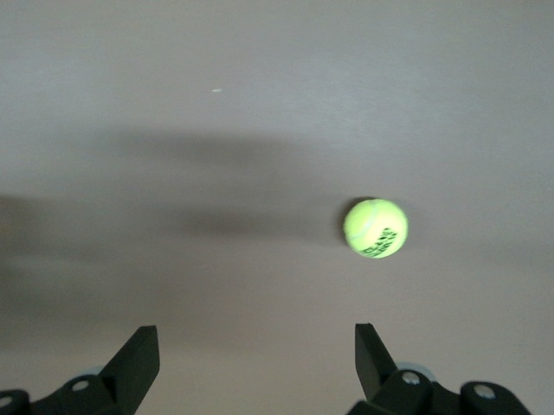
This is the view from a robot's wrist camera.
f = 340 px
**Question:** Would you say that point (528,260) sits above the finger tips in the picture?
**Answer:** Yes.

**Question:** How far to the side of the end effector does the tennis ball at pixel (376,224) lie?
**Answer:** Best guess: 116 mm right.

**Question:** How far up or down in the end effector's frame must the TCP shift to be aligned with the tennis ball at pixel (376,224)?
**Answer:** Go 20 mm up.

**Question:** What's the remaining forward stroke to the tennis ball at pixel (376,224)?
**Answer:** Close to 197 mm.

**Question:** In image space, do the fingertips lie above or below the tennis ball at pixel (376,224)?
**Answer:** The fingertips appear below the tennis ball at pixel (376,224) in the picture.

